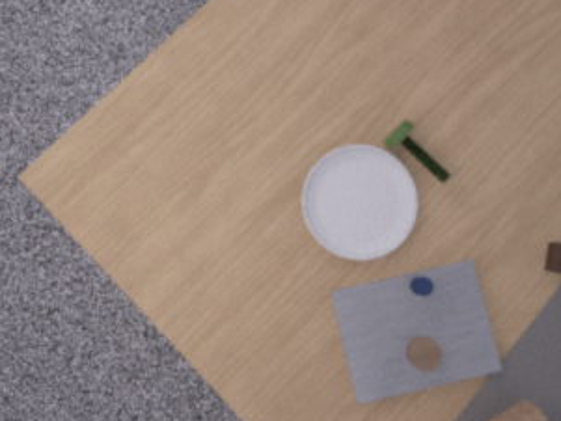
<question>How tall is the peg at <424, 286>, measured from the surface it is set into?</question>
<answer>2.4cm</answer>
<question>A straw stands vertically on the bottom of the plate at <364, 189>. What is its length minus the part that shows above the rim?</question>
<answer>1.2cm</answer>
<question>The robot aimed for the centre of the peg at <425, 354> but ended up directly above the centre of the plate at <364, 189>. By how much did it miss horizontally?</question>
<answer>23.2cm</answer>
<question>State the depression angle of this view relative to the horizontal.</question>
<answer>85°</answer>
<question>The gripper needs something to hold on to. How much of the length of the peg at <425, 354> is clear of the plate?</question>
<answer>1.8cm</answer>
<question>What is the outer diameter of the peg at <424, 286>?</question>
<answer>2.7cm</answer>
